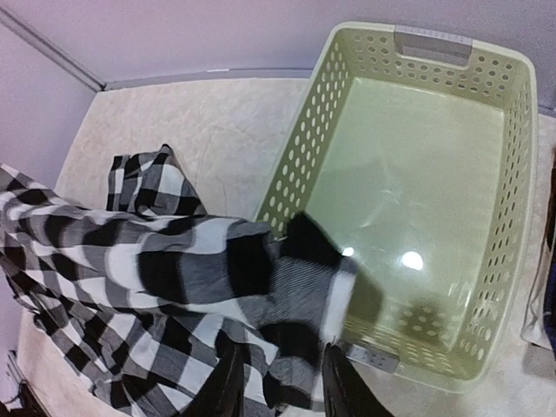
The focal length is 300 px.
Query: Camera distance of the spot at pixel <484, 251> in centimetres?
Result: 23.4cm
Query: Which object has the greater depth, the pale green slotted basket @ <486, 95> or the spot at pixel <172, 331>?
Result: the spot at pixel <172, 331>
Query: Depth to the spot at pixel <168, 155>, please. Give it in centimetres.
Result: 38.6cm
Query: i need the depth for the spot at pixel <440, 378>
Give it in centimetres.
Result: 15.5cm
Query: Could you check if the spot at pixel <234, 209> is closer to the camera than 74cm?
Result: yes
